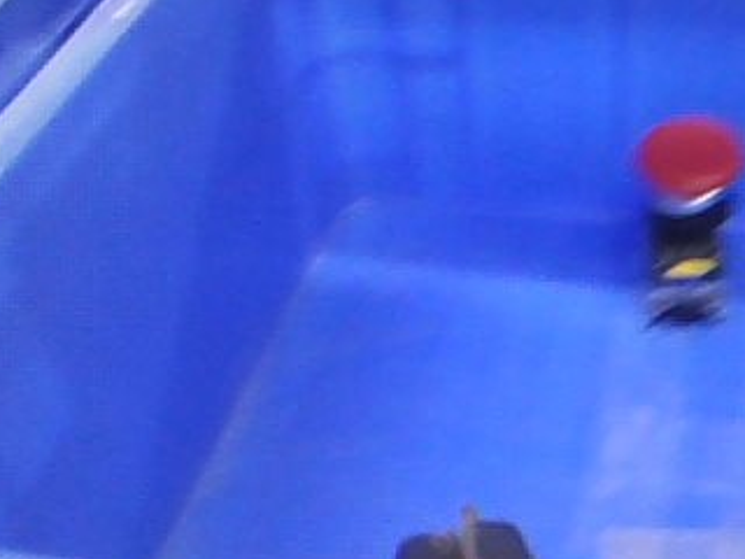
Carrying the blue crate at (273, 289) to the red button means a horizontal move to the right in the frame.
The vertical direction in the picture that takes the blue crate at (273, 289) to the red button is up.
